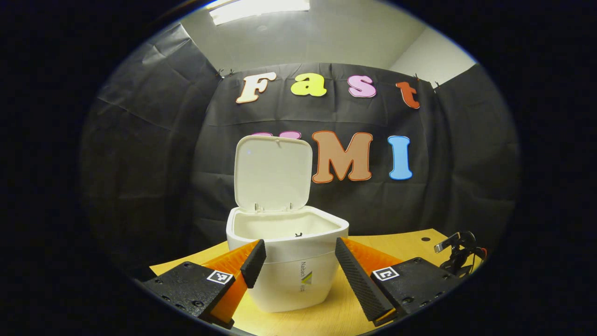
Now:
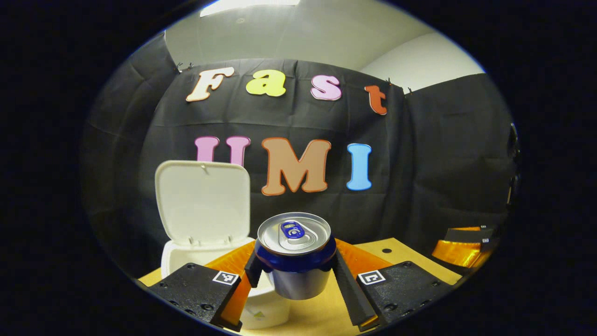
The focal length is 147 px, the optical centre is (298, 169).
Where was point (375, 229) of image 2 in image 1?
[416, 219]
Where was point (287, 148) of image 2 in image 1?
[334, 140]
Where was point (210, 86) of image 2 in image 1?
[257, 89]
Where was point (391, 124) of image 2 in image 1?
[425, 117]
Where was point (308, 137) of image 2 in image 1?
[352, 130]
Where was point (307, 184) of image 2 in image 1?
[353, 173]
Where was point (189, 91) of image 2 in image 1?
[237, 94]
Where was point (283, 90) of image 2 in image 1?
[325, 91]
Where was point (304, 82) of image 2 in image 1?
[341, 82]
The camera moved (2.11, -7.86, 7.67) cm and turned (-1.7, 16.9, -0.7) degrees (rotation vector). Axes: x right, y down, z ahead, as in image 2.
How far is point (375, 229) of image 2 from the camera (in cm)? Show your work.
Match in image 1: (416, 219)
Lens distortion: too large to triangulate
Depth ≈ 71.9 cm
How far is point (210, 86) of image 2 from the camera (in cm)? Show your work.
Match in image 1: (257, 89)
Lens distortion: too large to triangulate
Depth ≈ 61.9 cm
